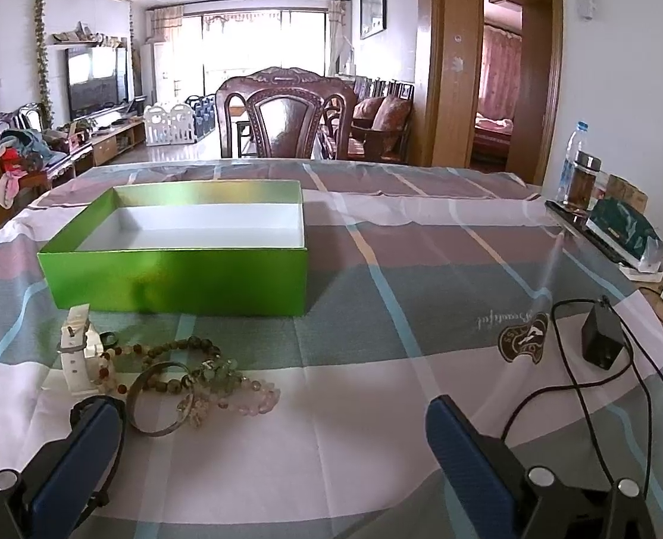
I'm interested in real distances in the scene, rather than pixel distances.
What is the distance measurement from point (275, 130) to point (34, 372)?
102.8 cm

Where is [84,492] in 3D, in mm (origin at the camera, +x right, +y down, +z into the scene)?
(-60, 56, 63)

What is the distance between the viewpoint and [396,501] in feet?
0.650

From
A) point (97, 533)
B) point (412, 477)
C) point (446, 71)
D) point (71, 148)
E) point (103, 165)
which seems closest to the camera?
point (97, 533)

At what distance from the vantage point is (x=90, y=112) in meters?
3.600

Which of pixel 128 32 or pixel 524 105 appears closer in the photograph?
pixel 524 105

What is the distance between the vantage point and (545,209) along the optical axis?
27.87 inches

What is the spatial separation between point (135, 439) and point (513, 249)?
559 millimetres

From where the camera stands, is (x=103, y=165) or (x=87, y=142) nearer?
(x=87, y=142)

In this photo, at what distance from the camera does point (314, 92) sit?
1.072m

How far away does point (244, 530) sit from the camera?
0.558ft

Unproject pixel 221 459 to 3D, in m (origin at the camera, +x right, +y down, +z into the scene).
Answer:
(-0.070, 0.125, 0.211)

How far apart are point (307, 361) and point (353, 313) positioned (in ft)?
0.269

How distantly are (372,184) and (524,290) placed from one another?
0.392 m

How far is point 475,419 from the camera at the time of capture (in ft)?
0.844

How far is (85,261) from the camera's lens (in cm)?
28.8

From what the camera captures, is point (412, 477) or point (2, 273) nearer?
point (412, 477)

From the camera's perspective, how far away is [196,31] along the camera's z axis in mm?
4693

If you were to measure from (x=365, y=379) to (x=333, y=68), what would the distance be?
235.72 inches

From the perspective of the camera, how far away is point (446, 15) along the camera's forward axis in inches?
71.28

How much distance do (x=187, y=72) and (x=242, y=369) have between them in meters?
6.141

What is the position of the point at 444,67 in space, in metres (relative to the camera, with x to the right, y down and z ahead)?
(0.752, -1.271, 1.989)

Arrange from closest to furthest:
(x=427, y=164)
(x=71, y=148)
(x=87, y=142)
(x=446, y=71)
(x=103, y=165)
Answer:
(x=446, y=71), (x=427, y=164), (x=71, y=148), (x=87, y=142), (x=103, y=165)
